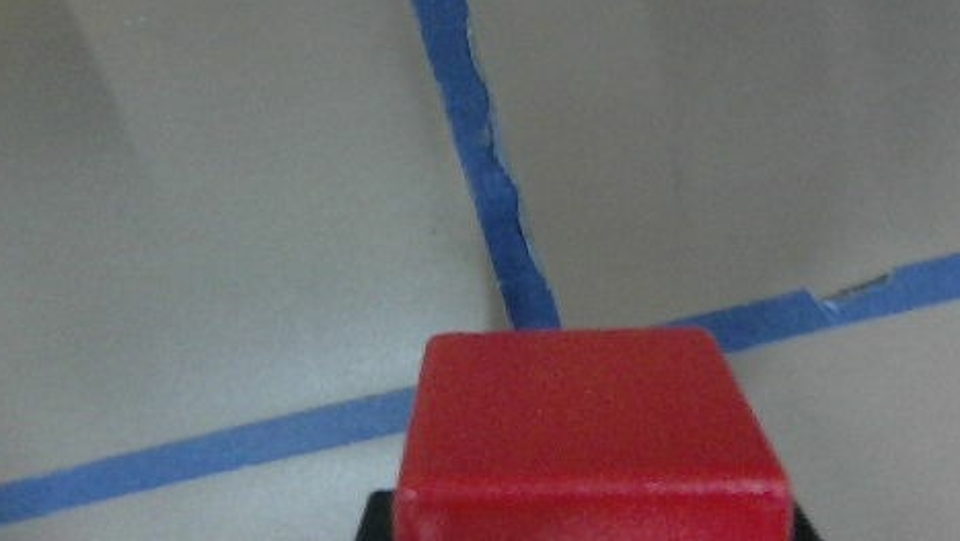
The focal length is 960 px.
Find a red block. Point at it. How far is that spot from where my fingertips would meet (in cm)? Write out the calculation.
Where the fingertips would meet: pixel (576, 539), depth ≈ 16.0 cm
Red block: pixel (595, 513), depth ≈ 11.8 cm
Ahead = object depth − fingertip depth = 11.8 − 16.0 = -4.2 cm
Right of the fingertips ≈ -0.1 cm
Down from the fingertips ≈ -1.9 cm
Straight-line distance = √(ahead² + right² + down²) = √((-4.2)² + (-0.1)² + (-1.9)²) = 4.6 cm
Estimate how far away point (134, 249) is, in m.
0.195
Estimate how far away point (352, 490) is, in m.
0.209
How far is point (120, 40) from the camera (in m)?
0.182
